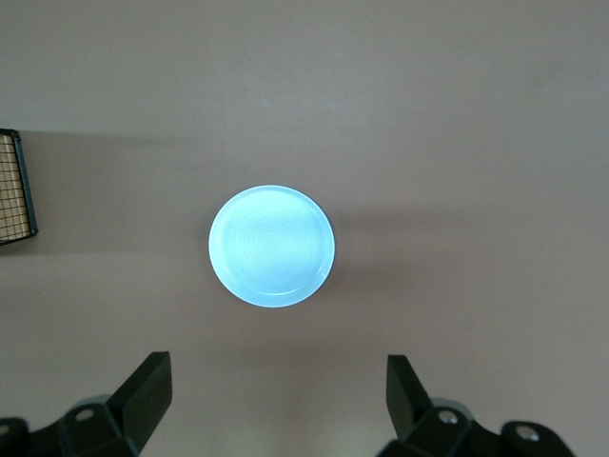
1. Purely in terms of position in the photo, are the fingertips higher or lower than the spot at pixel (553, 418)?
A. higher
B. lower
A
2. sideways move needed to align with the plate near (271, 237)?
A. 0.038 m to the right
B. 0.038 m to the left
B
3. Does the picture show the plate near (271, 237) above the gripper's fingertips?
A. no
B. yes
B
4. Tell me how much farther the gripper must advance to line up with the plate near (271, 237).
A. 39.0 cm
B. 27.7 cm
A
